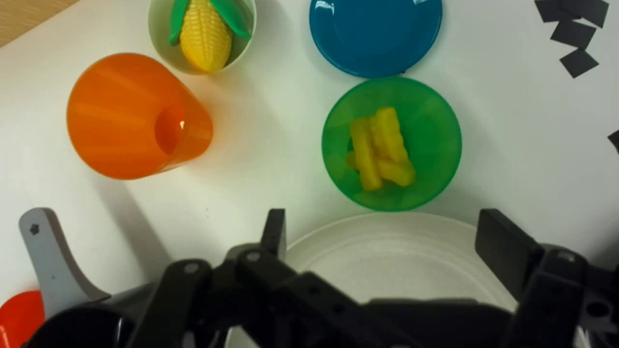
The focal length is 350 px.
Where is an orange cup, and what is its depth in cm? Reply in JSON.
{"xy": [138, 120], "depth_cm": 26.8}
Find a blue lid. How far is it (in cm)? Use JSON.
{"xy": [373, 34], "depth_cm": 26.6}
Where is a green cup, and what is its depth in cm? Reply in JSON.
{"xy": [426, 116], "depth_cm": 21.4}
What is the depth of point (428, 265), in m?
0.263
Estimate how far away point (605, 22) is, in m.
0.255
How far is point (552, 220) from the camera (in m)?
0.260
